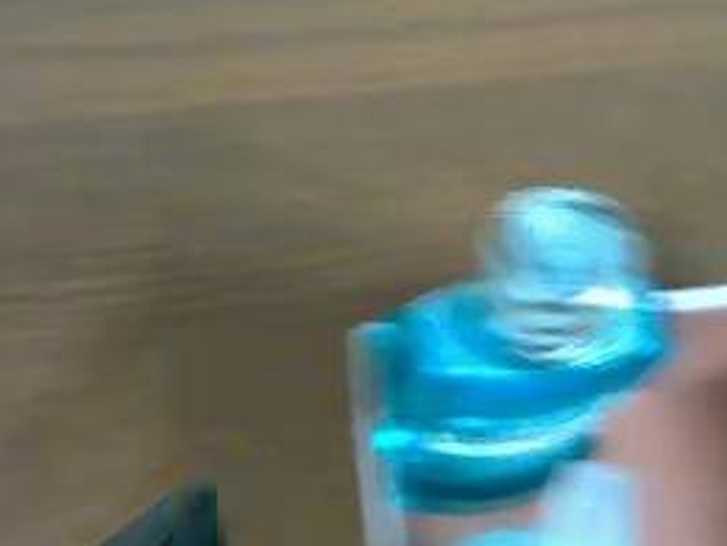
* **depth reading for the spot at column 697, row 96:** 442 millimetres
* **sensor-to-spot at column 614, row 452 distance:** 355 millimetres
* **the spot at column 260, row 249 camera distance:** 403 millimetres
* **camera range to the spot at column 388, row 4:** 471 millimetres
* **estimated depth of the spot at column 274, row 34:** 462 millimetres
* **the spot at column 54, row 224 z-depth:** 410 millimetres
* **the spot at column 238, row 260 depth (from camera):** 400 millimetres
